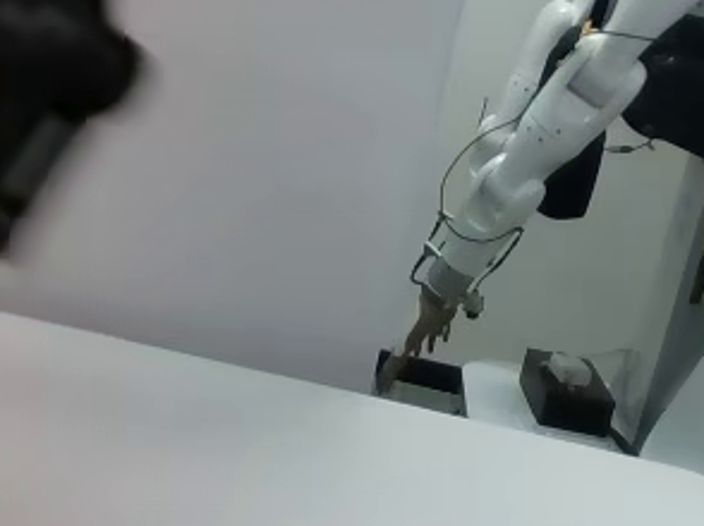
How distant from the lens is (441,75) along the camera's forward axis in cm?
76.4

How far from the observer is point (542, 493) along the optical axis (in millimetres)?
696

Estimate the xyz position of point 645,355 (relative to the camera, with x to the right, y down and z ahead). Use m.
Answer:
(0.446, 0.141, 2.204)

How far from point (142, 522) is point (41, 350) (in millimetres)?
177

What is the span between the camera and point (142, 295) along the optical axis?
802 mm

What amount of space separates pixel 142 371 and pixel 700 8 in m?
1.44

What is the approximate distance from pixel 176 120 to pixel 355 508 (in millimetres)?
247

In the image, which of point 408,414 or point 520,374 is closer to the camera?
point 408,414

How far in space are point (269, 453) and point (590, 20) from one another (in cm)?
161.0

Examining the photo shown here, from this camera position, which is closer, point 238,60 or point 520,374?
point 238,60

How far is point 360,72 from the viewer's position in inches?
30.10

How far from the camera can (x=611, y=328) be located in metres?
2.81

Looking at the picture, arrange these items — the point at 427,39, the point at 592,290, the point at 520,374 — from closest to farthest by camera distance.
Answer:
the point at 427,39, the point at 520,374, the point at 592,290

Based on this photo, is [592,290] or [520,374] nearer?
[520,374]

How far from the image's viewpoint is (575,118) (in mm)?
1893

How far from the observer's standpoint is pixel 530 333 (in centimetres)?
282.6

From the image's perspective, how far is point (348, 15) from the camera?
2.482 ft

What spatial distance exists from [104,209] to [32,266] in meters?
0.05

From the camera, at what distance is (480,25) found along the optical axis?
258.4 cm

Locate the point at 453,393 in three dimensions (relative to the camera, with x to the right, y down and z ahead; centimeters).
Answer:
(21.1, 27.2, 302.1)

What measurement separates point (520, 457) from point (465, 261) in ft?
4.23

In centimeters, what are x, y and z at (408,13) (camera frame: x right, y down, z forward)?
(2.9, -13.0, 75.5)

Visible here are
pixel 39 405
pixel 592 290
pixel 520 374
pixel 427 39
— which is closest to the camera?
pixel 39 405
